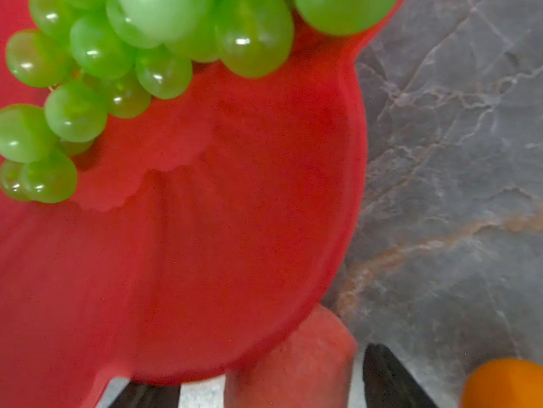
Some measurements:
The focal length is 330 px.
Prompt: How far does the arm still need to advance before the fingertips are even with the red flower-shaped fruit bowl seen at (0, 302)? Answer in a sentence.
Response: Projected onto the approach axis, the distance from the fingertips to the red flower-shaped fruit bowl seen at (0, 302) comes to 25 mm.

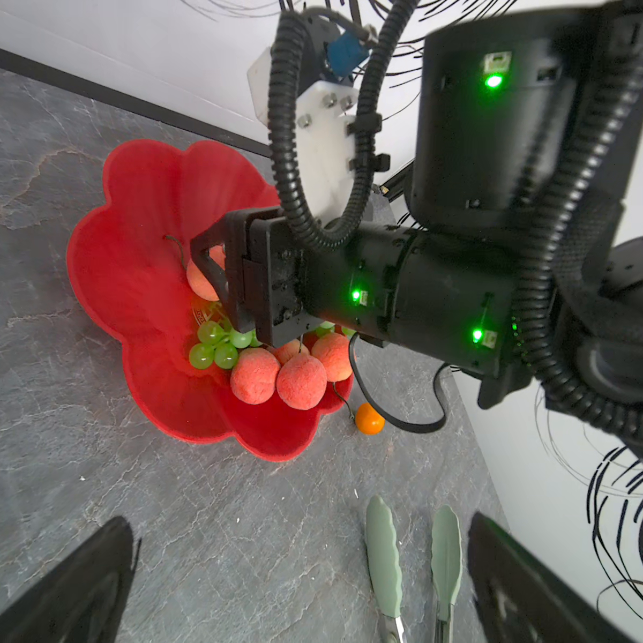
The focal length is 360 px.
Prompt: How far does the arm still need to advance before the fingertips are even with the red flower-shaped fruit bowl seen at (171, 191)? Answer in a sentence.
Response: Projected onto the approach axis, the distance from the fingertips to the red flower-shaped fruit bowl seen at (171, 191) comes to 251 mm.

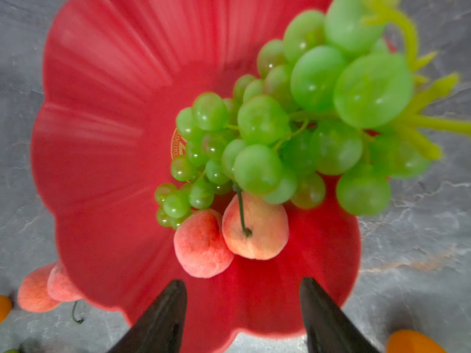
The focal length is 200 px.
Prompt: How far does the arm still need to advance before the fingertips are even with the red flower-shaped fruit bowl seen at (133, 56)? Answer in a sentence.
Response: Projected onto the approach axis, the distance from the fingertips to the red flower-shaped fruit bowl seen at (133, 56) comes to 132 mm.

